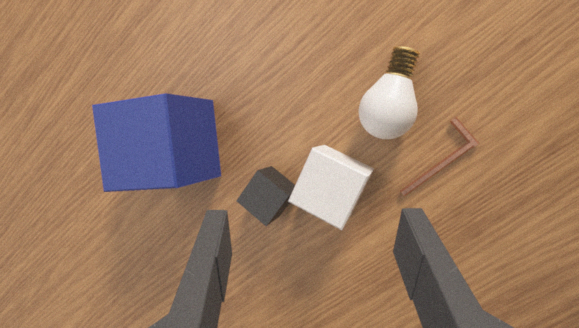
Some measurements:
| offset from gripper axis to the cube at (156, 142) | 7.8 centimeters left, 0.0 centimeters up |
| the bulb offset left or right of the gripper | 4.1 centimeters right |
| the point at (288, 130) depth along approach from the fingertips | 9.8 centimeters |
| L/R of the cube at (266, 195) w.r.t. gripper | left |
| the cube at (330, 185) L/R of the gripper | right |
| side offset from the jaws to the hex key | 7.5 centimeters right |
